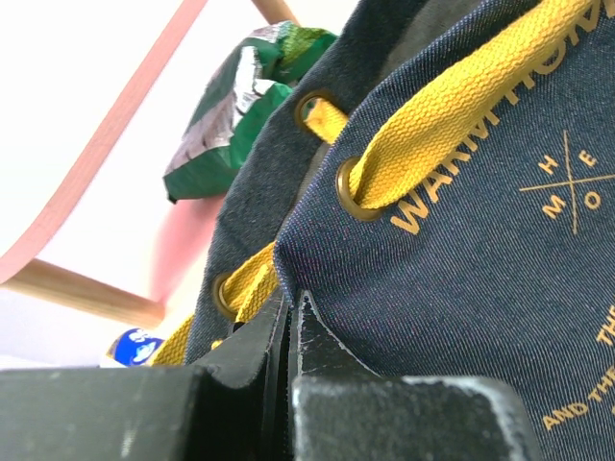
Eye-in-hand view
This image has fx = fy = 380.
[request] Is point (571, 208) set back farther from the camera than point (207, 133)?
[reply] No
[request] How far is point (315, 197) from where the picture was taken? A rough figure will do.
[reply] 141 mm
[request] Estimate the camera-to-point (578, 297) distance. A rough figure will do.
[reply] 152 mm
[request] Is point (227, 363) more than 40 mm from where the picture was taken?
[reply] Yes
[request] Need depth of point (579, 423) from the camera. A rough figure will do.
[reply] 140 mm
